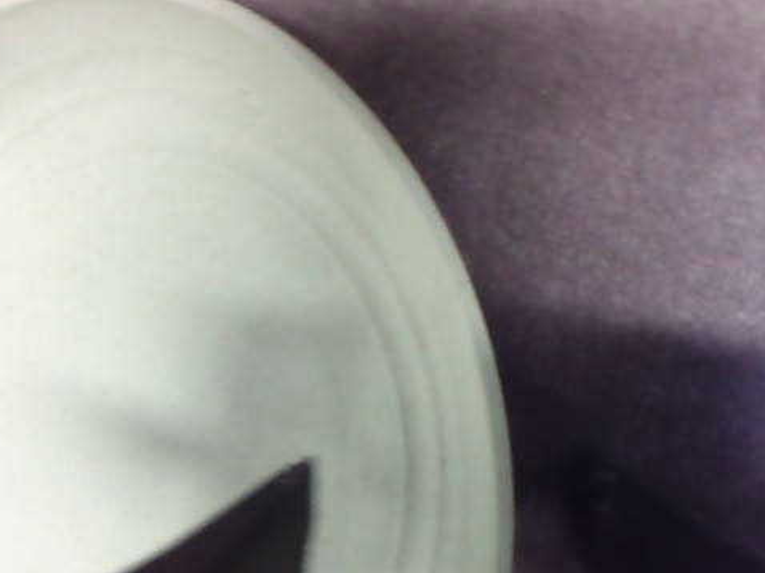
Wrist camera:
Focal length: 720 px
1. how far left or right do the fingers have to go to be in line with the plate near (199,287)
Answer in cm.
left by 5.1 cm
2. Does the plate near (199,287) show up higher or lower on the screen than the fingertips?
higher
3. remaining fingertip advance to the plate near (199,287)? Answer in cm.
3.0 cm
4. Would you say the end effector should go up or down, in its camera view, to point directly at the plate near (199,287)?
up
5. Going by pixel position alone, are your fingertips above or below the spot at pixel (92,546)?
above
